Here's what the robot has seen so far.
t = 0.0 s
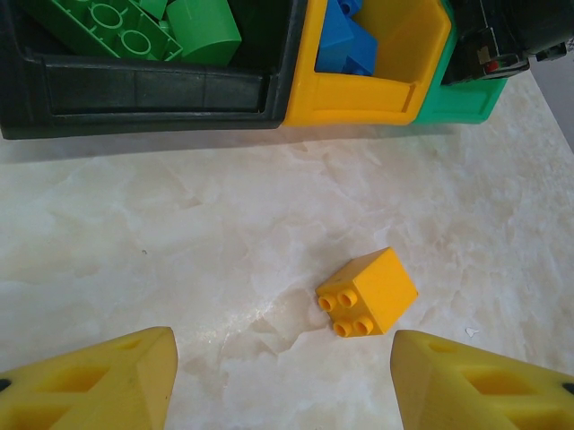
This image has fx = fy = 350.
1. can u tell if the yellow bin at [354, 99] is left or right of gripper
right
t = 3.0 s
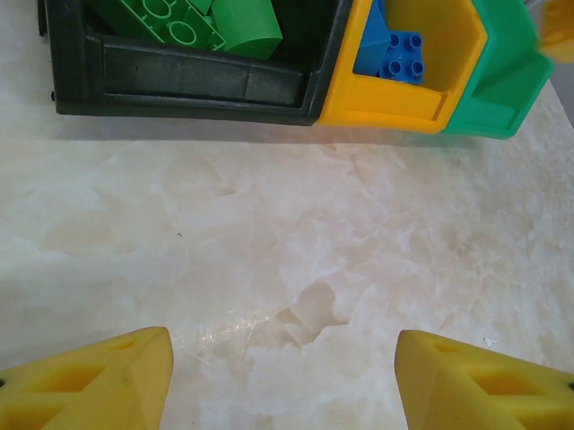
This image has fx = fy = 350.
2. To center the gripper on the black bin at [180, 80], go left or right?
left
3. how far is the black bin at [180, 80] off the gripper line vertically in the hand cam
59 millimeters up
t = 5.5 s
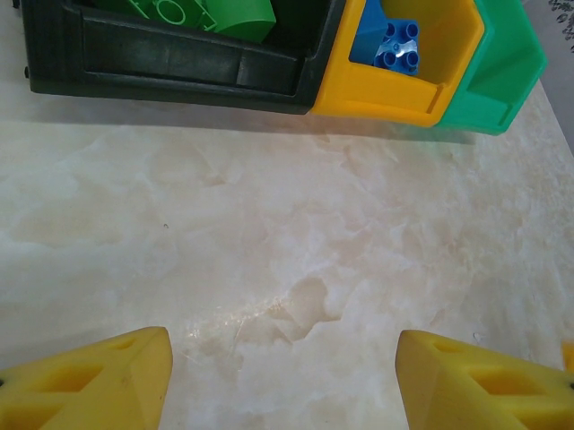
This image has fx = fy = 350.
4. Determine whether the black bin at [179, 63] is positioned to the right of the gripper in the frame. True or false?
false
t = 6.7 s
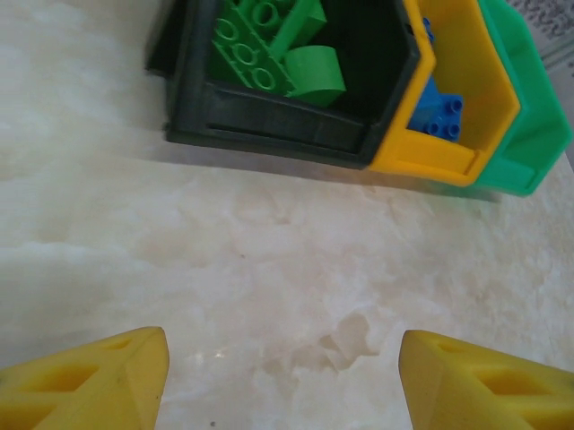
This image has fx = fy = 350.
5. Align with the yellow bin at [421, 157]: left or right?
right
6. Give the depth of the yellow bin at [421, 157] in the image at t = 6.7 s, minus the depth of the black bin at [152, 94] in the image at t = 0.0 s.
89 millimeters
